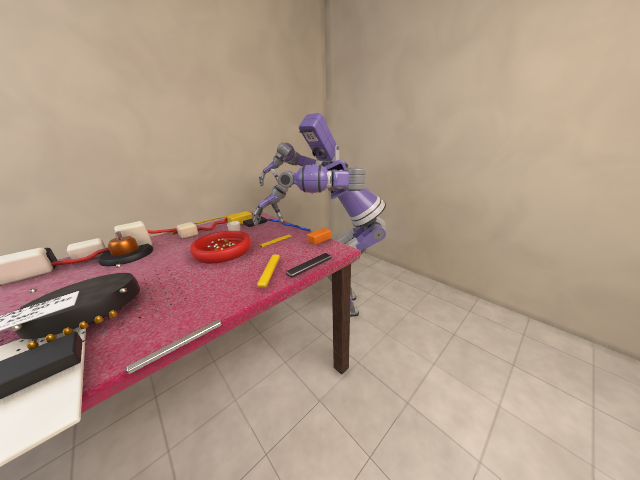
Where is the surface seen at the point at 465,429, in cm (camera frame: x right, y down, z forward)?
(67.8, 88.3, 105.3)

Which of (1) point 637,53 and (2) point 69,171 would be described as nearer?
(1) point 637,53

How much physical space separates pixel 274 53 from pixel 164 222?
1.680 m

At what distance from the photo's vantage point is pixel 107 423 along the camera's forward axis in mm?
1132

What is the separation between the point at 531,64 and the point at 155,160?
2428mm

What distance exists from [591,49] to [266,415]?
2456mm

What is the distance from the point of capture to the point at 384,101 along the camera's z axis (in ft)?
6.472

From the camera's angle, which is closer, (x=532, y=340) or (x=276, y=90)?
(x=532, y=340)

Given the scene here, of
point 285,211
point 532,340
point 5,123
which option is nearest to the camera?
point 5,123

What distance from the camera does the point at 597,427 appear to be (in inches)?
40.99

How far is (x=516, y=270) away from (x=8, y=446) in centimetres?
232.4

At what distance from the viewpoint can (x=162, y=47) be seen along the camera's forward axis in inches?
57.37

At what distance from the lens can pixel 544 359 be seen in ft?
4.458

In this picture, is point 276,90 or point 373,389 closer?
point 373,389

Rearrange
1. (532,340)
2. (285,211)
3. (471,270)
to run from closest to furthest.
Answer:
(532,340) < (471,270) < (285,211)

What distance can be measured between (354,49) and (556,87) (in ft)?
5.039

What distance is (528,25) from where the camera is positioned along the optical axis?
125.6cm

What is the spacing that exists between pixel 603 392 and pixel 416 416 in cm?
100.9

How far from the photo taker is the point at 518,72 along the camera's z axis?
1.337 metres

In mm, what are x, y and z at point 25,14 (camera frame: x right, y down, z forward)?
(-1435, -1099, 1101)

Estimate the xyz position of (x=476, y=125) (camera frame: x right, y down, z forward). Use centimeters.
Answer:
(107.8, -78.9, 155.6)

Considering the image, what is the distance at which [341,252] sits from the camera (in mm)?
1040

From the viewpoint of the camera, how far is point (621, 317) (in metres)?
1.330
